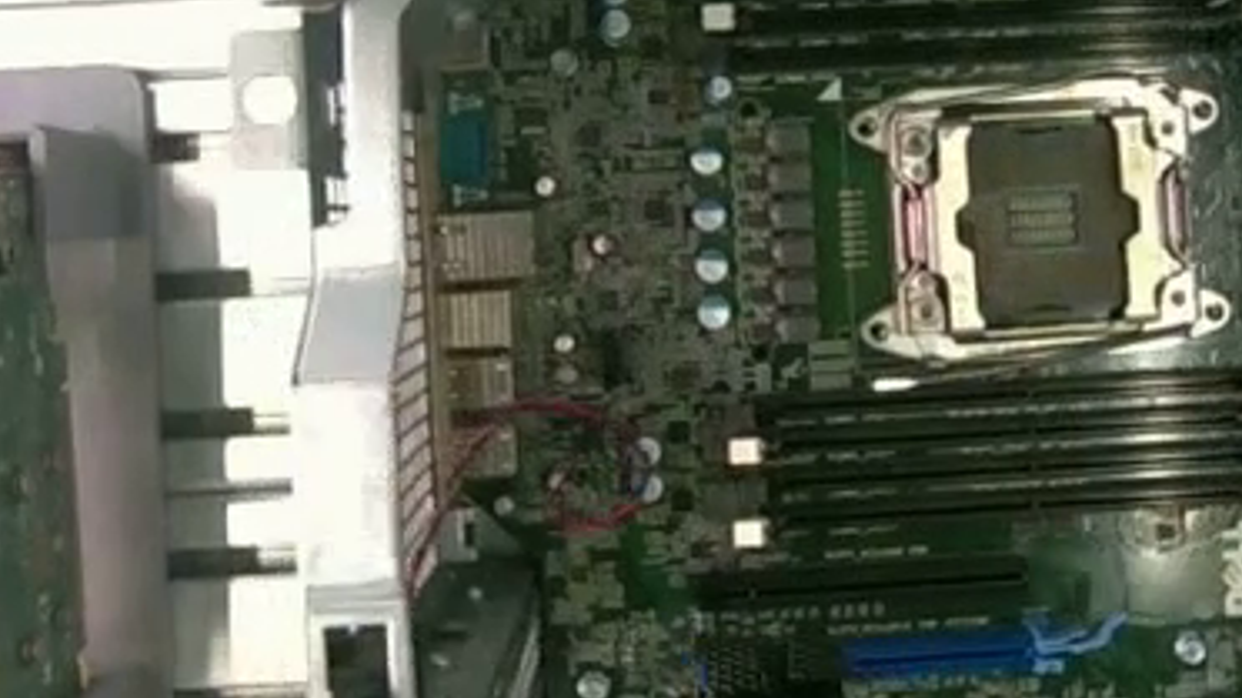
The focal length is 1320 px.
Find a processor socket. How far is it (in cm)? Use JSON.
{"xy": [1036, 198], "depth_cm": 36.0}
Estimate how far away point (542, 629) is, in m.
0.356
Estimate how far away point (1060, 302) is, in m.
0.360
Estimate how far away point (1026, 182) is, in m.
0.360
